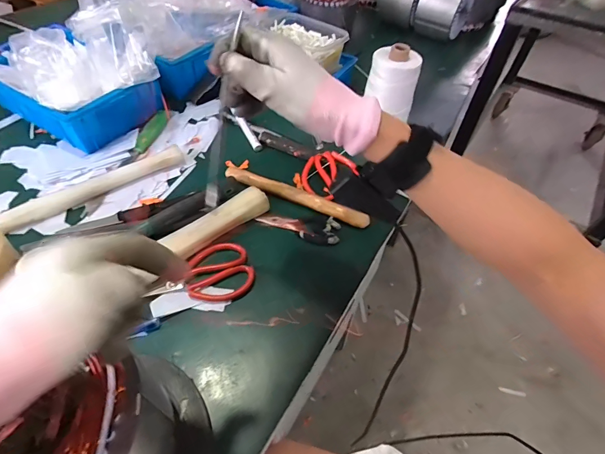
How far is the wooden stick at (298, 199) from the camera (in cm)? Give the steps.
Opposite edges: (226, 170), (369, 224)
True size across the view ≈ 24.5 cm
Size in pixels = √((369 − 226)² + (224 − 170)²) = 153 px
Focal length ≈ 350 px
Depth = focal length × true size ÷ size in pixels = 350 × 24.5 ÷ 153 = 56.0 cm
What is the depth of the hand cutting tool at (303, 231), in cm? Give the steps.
Opposite edges: (256, 220), (340, 226)
True size across the view ≈ 13.0 cm
Size in pixels = √((340 − 256)² + (226 − 220)²) = 84 px
Depth = focal length × true size ÷ size in pixels = 350 × 13.0 ÷ 84 = 54.2 cm
